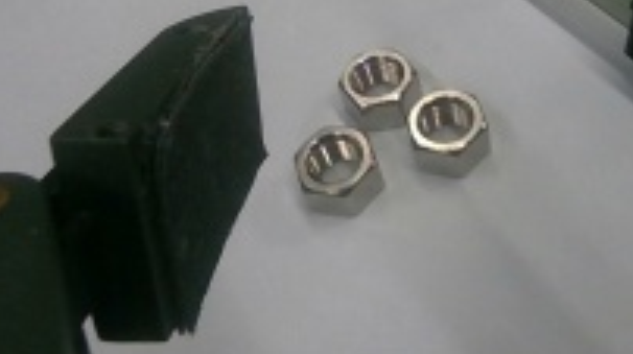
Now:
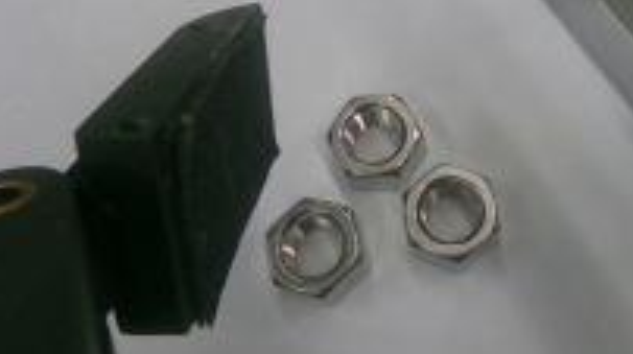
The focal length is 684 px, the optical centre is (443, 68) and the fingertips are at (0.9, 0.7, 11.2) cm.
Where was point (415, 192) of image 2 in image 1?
[416, 108]
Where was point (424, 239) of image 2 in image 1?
[427, 141]
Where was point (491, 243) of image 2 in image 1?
[483, 143]
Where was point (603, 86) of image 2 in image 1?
[563, 34]
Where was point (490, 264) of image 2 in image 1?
[485, 168]
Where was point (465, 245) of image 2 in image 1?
[462, 141]
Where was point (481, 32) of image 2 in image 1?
[456, 9]
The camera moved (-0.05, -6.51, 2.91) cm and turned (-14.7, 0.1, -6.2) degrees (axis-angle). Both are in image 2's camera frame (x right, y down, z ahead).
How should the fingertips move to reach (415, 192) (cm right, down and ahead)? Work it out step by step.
Same point in image 1: (416, 108)
Lens distortion: small
Corrected for the turn = (416, 108) rotated by (14.7, -0.1, 6.2) degrees = (420, -72)
Parallax in y = -72 - 192 = -264 px
Pixels from centre = -72 - 68 = -140 px
Depth = (focal length × move down - pixels from centre × move ahead) / parallax = (684 × (-6.51) - (-140) × 2.91) / (-264) = (-4452.84 - (-407.4)) / (-264) = -4045.44 / (-264) = 15.3 cm
Right of the camera = (x - centre x) × depth / focal length = (415 - 443) × 15.3 / 684 = -0.6 cm
Down from the camera = (y - centre y) × depth / focal length = (192 - 68) × 15.3 / 684 = 2.8 cm
From the fingertips = (right, down, depth) - fingertips = (-0.6, 2.8, 15.3) - (0.9, 0.7, 11.2) = (-1.5, 2.1, 4.1) cm
Would closing now pinch that exact spot? no
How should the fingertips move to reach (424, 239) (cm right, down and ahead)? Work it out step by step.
Same point in image 1: (427, 141)
Lens distortion: small
Corrected for the turn = (427, 141) rotated by (14.7, -0.1, 6.2) degrees = (427, -37)
Parallax in y = -37 - 239 = -276 px
Pixels from centre = -37 - 68 = -105 px
Depth = (focal length × move down - pixels from centre × move ahead) / parallax = (684 × (-6.51) - (-105) × 2.91) / (-276) = (-4452.84 - (-305.55)) / (-276) = -4147.29 / (-276) = 15.0 cm
Right of the camera = (x - centre x) × depth / focal length = (424 - 443) × 15.0 / 684 = -0.4 cm
Down from the camera = (y - centre y) × depth / focal length = (239 - 68) × 15.0 / 684 = 3.8 cm
From the fingertips = (right, down, depth) - fingertips = (-0.4, 3.8, 15.0) - (0.9, 0.7, 11.2) = (-1.3, 3.1, 3.8) cm
Would closing now pinch that exact spot? no
